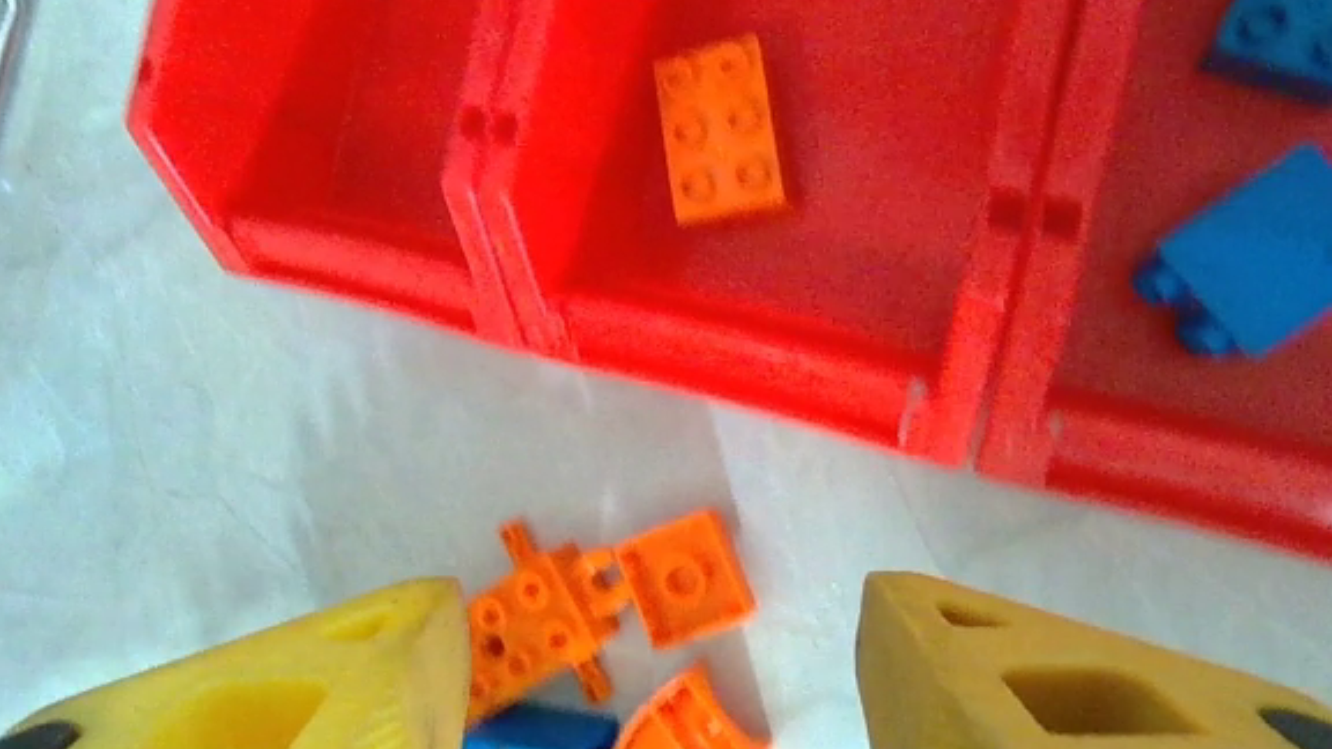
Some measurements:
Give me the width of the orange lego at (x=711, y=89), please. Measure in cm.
3.0 cm
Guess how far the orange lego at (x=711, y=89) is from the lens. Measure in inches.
10.1 in
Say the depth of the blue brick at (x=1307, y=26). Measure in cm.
20.8 cm
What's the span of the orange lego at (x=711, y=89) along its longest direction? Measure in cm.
4.9 cm
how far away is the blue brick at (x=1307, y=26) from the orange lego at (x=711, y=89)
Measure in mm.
143 mm
